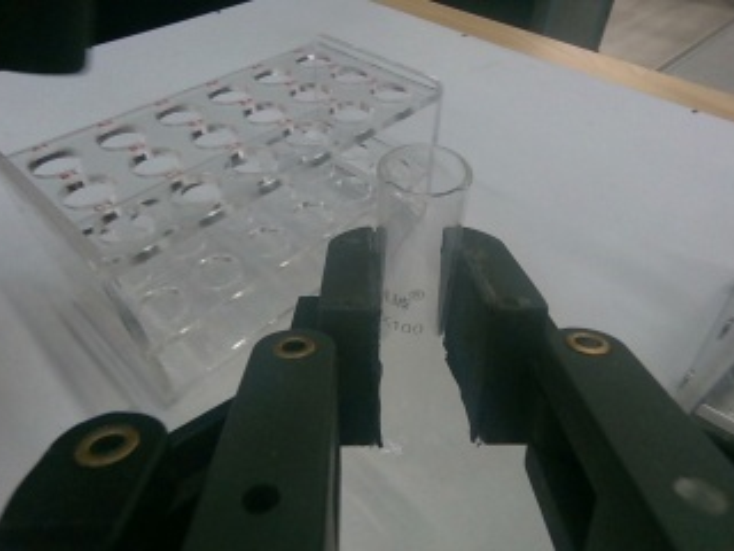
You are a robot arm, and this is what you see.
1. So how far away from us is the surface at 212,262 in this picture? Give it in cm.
about 18.3 cm
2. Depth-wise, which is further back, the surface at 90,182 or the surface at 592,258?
the surface at 592,258
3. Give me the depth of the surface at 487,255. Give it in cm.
about 9.1 cm
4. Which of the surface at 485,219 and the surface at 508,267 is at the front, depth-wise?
the surface at 508,267
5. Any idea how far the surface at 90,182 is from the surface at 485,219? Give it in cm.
about 18.1 cm
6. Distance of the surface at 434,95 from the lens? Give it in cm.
about 20.9 cm
